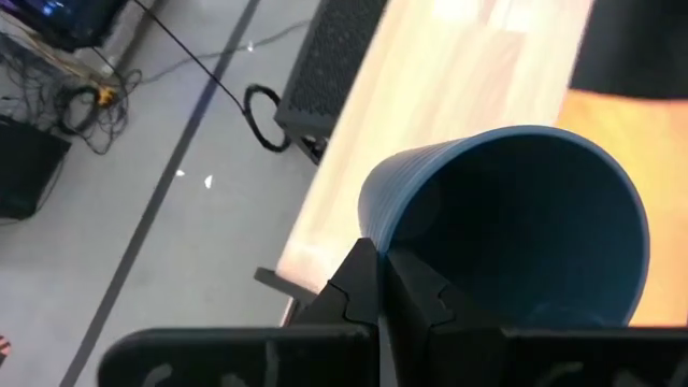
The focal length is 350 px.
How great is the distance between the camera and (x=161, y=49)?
6.297 ft

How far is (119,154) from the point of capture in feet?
5.576

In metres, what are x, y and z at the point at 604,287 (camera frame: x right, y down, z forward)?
(0.088, 0.031, 0.117)

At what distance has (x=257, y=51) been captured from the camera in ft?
5.778

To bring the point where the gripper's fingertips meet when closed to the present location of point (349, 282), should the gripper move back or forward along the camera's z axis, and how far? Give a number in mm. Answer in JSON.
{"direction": "back", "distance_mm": 34}

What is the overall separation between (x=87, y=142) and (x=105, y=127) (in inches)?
4.89

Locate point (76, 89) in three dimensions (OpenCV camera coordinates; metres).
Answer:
(-1.484, -0.591, 1.891)

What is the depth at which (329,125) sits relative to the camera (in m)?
0.830

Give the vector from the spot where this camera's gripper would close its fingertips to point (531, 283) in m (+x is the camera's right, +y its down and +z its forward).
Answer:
(0.066, 0.016, 0.033)

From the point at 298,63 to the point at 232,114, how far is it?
2.638 feet

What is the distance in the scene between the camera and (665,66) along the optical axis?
0.436 meters

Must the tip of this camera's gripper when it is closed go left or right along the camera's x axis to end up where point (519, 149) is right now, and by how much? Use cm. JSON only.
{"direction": "right", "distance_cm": 5.3}

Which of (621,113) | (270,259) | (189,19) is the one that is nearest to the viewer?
(621,113)

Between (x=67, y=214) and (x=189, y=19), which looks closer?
(x=67, y=214)

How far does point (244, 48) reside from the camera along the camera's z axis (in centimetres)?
178.7

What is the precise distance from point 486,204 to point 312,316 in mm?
136

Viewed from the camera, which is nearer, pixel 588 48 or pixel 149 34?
pixel 588 48

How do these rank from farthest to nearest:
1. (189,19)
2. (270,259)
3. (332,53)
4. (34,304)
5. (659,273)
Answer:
(189,19) > (34,304) > (270,259) > (332,53) > (659,273)

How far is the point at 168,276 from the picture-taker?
4.755 feet

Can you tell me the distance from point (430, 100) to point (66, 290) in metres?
1.891

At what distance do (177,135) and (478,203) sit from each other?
68.08 inches

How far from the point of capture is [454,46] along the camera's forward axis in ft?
1.165

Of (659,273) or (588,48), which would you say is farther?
(588,48)

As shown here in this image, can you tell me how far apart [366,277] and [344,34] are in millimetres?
922

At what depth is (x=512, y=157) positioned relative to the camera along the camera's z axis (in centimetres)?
14.0

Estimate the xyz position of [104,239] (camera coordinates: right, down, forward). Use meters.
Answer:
(-1.112, 0.193, 1.583)

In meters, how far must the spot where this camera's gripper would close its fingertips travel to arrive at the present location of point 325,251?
0.221
